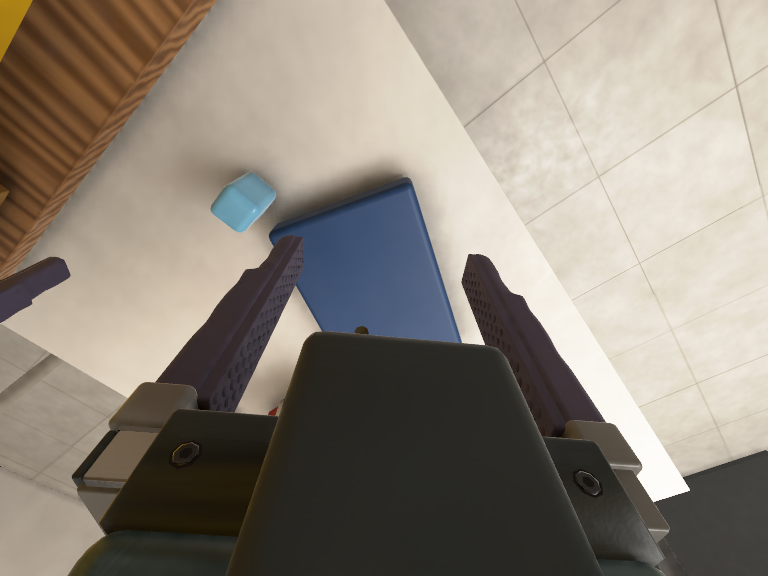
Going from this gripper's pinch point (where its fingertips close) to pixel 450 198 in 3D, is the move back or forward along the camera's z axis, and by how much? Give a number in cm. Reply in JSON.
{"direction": "forward", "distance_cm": 32.6}

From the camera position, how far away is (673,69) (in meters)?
1.17

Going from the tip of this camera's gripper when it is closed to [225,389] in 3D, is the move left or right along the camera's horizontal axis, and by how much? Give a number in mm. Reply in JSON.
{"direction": "left", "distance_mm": 40}

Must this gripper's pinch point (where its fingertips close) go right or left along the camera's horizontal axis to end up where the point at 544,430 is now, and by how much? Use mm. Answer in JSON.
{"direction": "right", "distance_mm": 40}

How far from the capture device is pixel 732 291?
1619mm

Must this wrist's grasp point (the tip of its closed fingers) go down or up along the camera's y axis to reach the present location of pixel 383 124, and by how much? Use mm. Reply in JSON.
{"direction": "up", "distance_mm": 205}

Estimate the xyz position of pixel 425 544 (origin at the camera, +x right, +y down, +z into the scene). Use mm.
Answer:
(3, 21, 28)

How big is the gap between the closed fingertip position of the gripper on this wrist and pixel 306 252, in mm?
340

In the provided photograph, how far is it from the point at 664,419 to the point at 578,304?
1171 millimetres

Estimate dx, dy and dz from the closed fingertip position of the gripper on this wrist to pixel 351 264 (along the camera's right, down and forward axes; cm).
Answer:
(-4.9, -2.1, 32.7)

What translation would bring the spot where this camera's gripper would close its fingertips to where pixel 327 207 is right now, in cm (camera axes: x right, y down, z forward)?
(-8.2, -10.2, 31.0)

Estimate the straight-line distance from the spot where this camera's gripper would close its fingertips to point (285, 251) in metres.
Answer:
0.05

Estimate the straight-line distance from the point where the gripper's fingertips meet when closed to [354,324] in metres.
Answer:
0.39

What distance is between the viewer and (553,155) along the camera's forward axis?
1.31 m

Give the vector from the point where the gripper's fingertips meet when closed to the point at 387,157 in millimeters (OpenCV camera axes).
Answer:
(4, -169, 298)

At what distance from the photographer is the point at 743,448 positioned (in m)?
2.24

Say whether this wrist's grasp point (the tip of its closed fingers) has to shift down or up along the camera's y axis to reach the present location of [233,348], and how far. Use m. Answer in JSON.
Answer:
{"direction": "down", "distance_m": 0.031}

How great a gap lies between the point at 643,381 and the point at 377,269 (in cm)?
216.2

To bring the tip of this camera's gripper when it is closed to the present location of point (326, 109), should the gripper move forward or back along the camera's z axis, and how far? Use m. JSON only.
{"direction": "forward", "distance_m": 0.268}

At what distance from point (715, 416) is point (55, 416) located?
4186 mm
